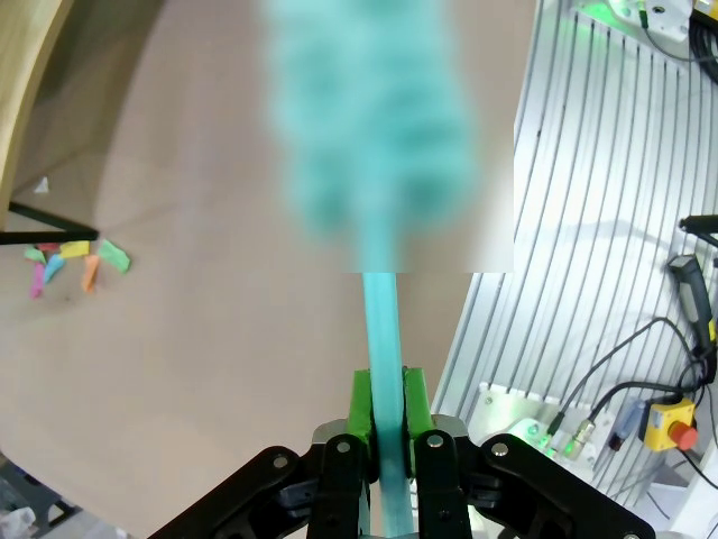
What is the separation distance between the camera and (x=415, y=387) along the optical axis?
0.426 ft

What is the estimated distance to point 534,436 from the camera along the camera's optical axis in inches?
19.69

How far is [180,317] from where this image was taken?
392mm

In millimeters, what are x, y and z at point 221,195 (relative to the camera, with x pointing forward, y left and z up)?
(380, 139, 79)

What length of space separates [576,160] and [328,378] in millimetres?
444

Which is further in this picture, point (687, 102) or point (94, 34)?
point (687, 102)

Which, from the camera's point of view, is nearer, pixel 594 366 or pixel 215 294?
pixel 215 294

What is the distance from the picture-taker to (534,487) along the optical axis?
3.21 inches

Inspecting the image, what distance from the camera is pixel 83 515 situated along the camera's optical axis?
139.7 centimetres

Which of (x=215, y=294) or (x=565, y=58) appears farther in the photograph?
(x=565, y=58)

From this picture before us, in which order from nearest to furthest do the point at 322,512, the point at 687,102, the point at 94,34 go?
the point at 322,512 < the point at 94,34 < the point at 687,102

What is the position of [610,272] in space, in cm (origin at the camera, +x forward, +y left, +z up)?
(51.6, -35.9, 0.6)

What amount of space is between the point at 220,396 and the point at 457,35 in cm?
45.0

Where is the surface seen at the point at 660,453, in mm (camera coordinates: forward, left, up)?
(531, -523, -310)

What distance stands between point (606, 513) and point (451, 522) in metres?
0.04

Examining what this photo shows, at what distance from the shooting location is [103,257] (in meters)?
0.39

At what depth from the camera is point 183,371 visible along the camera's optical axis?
39.8 centimetres

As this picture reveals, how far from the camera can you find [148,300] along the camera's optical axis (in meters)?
0.39

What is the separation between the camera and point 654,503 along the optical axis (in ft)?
1.75

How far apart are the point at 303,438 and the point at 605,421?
451mm

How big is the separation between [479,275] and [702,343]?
41.5 cm

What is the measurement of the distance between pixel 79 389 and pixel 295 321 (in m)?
0.30

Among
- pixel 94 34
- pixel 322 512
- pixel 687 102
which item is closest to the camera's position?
pixel 322 512
